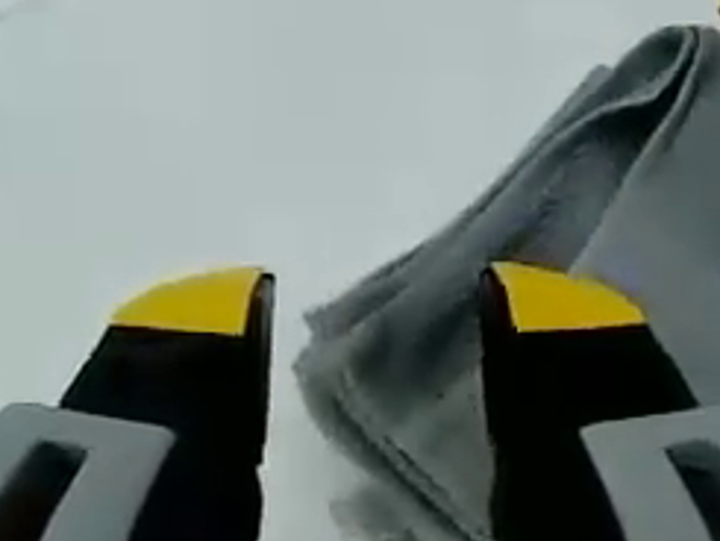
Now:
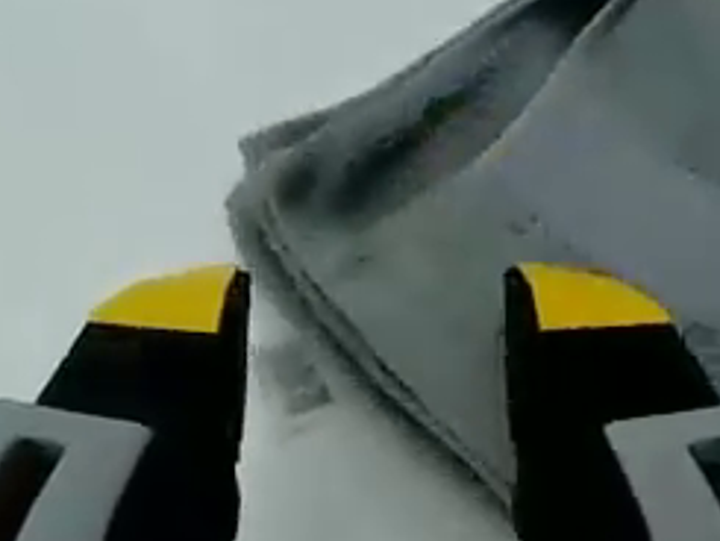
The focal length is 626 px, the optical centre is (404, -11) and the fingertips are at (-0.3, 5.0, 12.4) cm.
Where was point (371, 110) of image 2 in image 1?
[439, 266]
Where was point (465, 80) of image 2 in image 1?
[527, 218]
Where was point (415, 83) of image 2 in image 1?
[478, 227]
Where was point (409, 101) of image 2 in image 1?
[475, 249]
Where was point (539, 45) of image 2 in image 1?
[597, 171]
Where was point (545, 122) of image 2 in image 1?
[606, 249]
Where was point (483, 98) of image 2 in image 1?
[545, 233]
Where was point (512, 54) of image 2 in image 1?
[571, 184]
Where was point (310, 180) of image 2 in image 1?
[386, 349]
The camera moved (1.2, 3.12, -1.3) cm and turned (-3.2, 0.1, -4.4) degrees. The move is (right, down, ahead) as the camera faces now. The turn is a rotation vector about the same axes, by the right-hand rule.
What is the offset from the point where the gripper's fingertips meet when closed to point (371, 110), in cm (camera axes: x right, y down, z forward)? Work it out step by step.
Same point in image 1: (439, 266)
Lens distortion: too large to triangulate
Estimated depth: about 17.9 cm
Right of the camera = (x - centre x) * depth / focal length = (371 - 404) * 17.9 / 626 = -0.9 cm
Down from the camera = (y - centre y) * depth / focal length = (110 - (-11)) * 17.9 / 626 = 3.5 cm
From the fingertips = (right, down, depth) - fingertips = (-0.9, 3.5, 17.9) - (-0.3, 5.0, 12.4) = (-0.6, -1.5, 5.5) cm
Between the fingers? no
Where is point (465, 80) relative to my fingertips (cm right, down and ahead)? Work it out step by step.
Same point in image 1: (527, 218)
Lens distortion: too large to triangulate
Estimated depth: about 19.2 cm
Right of the camera = (x - centre x) * depth / focal length = (465 - 404) * 19.2 / 626 = 1.9 cm
Down from the camera = (y - centre y) * depth / focal length = (80 - (-11)) * 19.2 / 626 = 2.8 cm
From the fingertips = (right, down, depth) - fingertips = (1.9, 2.8, 19.2) - (-0.3, 5.0, 12.4) = (2.2, -2.2, 6.8) cm
Between the fingers? no
